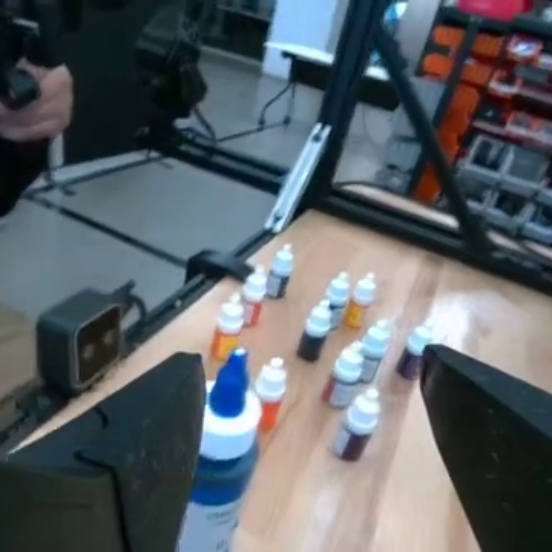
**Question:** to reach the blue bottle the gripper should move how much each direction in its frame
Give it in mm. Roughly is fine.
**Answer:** Left: 24mm, down: 52mm, forward: 55mm.

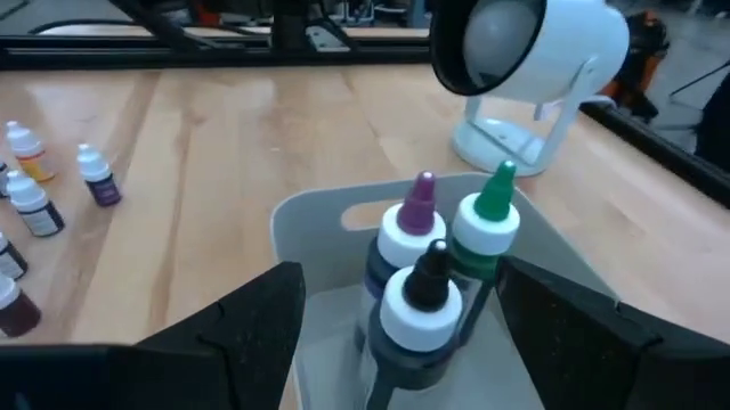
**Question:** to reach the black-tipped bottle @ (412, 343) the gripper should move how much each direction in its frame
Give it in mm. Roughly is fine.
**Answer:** Right: 5mm, down: 32mm, forward: 5mm.

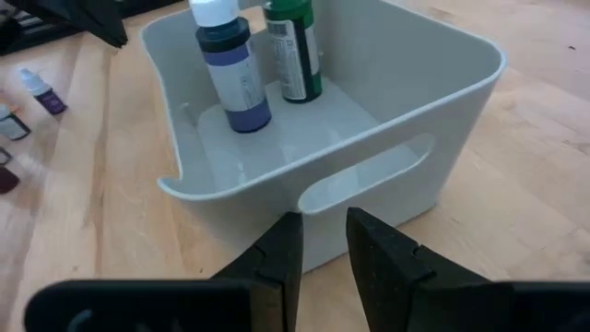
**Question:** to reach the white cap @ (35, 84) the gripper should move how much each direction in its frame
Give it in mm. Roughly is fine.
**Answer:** Left: 270mm, up: 30mm, forward: 208mm.

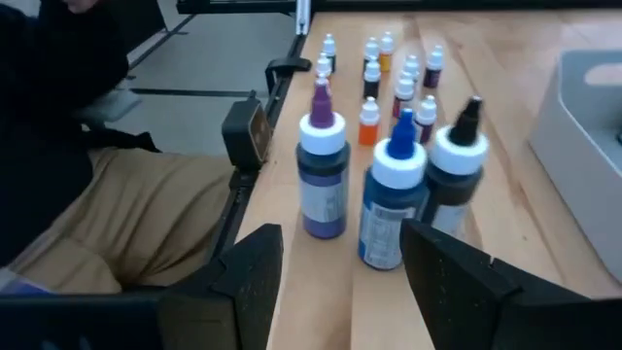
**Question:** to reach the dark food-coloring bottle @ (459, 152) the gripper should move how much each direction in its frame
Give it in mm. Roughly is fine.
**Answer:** Right: 66mm, up: 10mm, forward: 63mm.

